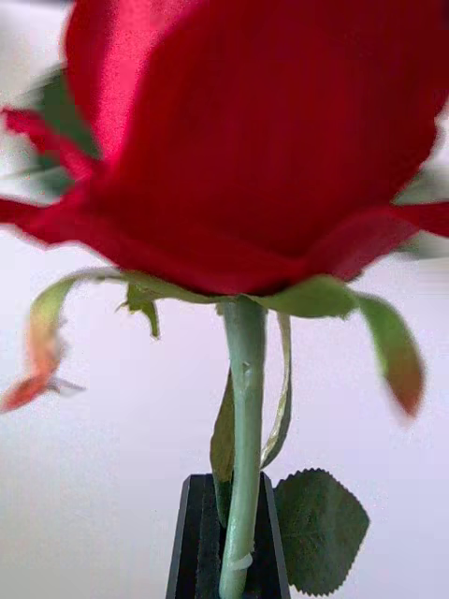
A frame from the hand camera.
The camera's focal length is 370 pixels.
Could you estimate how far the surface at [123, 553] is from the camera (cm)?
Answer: 19.5
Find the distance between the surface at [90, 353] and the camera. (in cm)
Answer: 20.8
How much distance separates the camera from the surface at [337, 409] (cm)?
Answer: 22.0
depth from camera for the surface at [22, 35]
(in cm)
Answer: 23.3
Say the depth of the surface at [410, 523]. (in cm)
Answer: 21.5
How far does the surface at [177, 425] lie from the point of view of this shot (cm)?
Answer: 20.8
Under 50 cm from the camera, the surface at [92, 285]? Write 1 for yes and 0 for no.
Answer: 1
